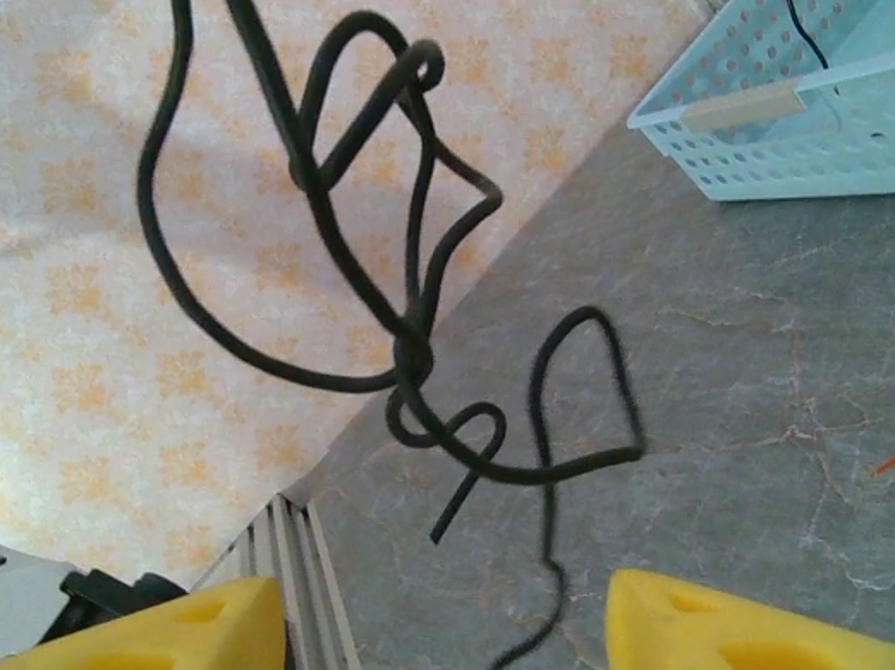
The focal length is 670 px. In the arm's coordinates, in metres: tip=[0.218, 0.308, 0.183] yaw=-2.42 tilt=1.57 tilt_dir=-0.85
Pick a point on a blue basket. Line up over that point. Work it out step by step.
Blue basket: pixel (751, 115)
Spot straight below the gripper: below the picture
Gap right in the picture ≈ 0.137 m
Gap up in the picture ≈ 0.279 m
Picture right, in the arm's axes = (cos(yaw), sin(yaw)) = (cos(-2.42), sin(-2.42)) = (-0.751, -0.661)
Picture up, in the arm's axes = (-sin(yaw), cos(yaw)) = (0.661, -0.751)
Move = gap right * picture right + gap up * picture up = 0.137 * (-0.751, -0.661) + 0.279 * (0.661, -0.751) = (0.082, -0.300) m
New position = tip + move = (0.218, 0.308) + (0.082, -0.300) = (0.300, 0.008) m
Distance to move = sqrt(0.082^2 + (-0.300)^2) = 0.311 m
Lined up to begin with (within 0.02 m)? 0.311 >= 0.02, so no
